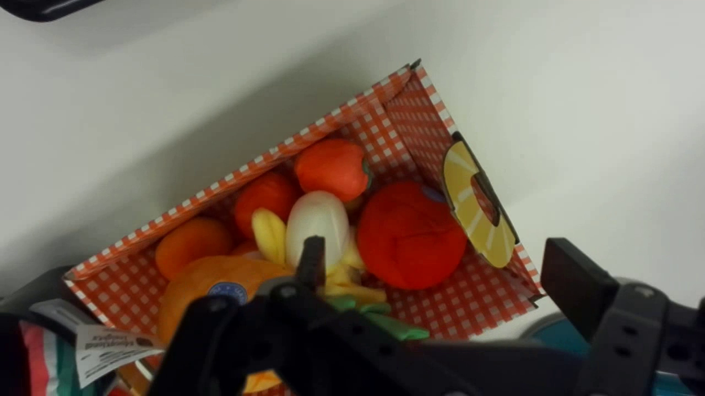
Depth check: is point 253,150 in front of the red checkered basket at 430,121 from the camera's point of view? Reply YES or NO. NO
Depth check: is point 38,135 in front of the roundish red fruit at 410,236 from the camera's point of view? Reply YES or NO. NO
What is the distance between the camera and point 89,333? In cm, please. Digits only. 22.0
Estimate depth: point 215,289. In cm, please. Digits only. 24.4
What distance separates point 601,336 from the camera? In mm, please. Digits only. 90
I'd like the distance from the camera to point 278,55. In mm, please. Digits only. 311
